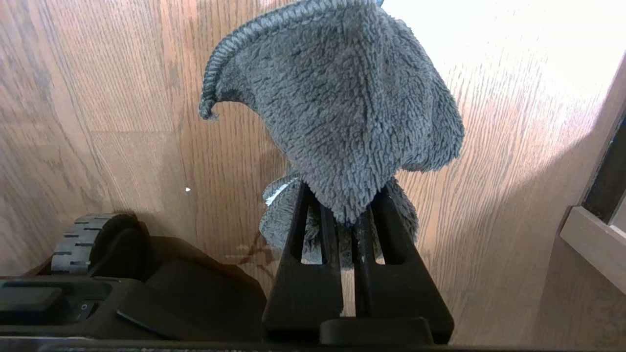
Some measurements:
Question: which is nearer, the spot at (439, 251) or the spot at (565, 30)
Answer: spot at (565, 30)

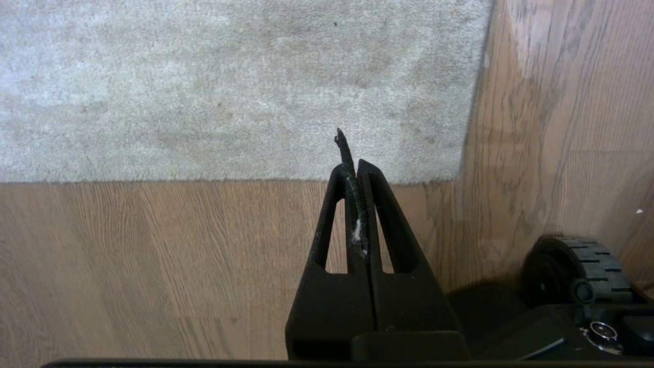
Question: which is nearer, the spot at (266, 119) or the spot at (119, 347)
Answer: spot at (266, 119)

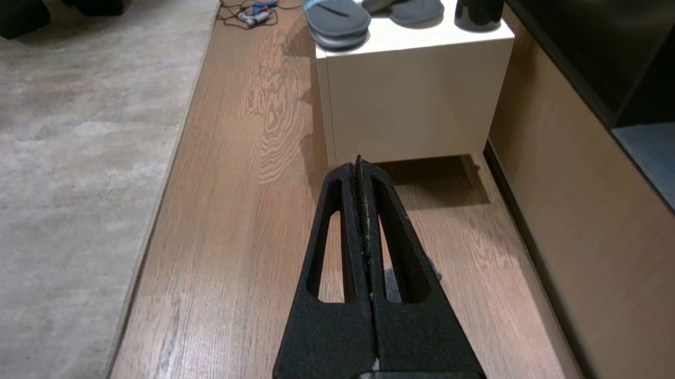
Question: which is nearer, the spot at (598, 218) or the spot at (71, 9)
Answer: spot at (598, 218)

